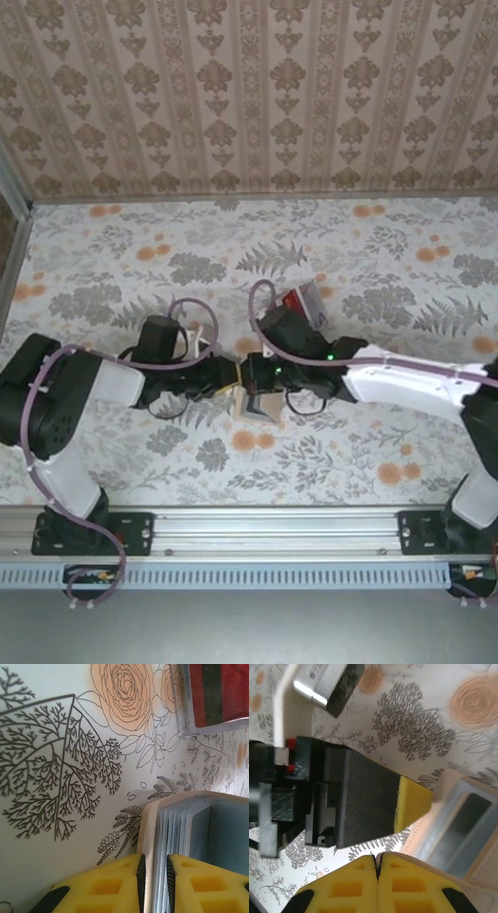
Q1. In this wrist-cam shot, is the credit cards seen at <224, 689> right of the fingers?
A1. Yes

Q2. In this wrist-cam shot, is the card holder seen at <244, 840> right of the fingers?
A2. Yes

Q3. If the hand keeps moving straight where it points, how far until the fingertips are level with the card holder seen at <244, 840>?
A3. 27 mm

Q4. Along the approach axis, how far is the credit cards seen at <224, 689> ahead of the jaws?
A4. 61 mm

Q5. Which one, up or down in the camera frame, makes the tool point straight at the credit cards seen at <224, 689>?
A5. Up

